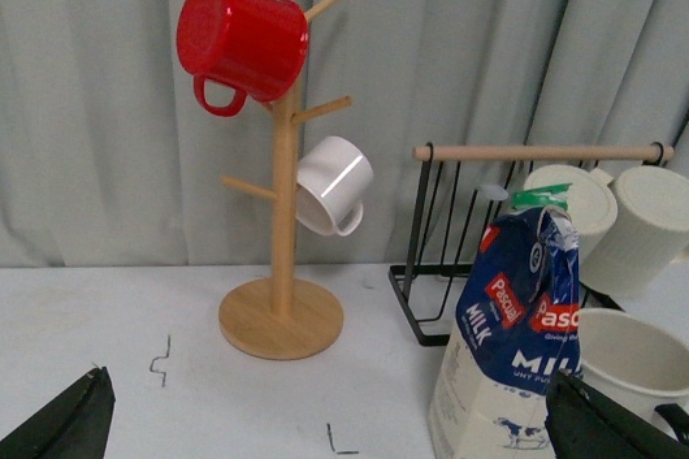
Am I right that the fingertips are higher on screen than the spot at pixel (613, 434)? yes
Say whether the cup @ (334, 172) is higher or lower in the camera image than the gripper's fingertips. higher
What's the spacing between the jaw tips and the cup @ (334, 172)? 38.4 centimetres
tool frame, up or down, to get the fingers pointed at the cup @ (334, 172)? down
